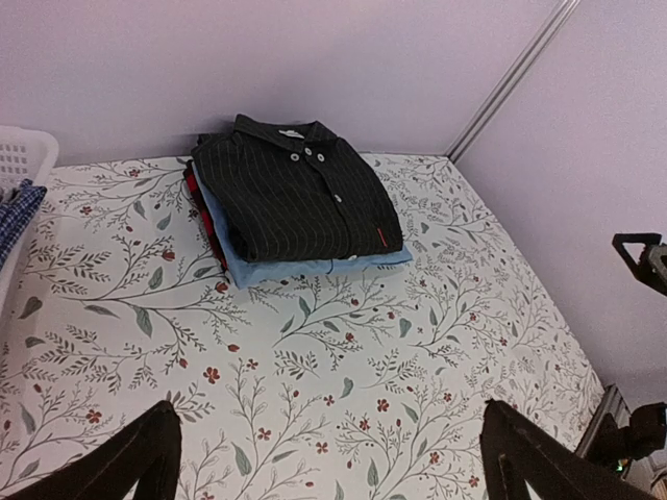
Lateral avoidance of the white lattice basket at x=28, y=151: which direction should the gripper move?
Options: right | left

right

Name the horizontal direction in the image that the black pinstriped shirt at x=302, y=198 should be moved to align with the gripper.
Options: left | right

right

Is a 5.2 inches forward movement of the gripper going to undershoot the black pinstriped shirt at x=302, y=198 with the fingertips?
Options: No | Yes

Yes

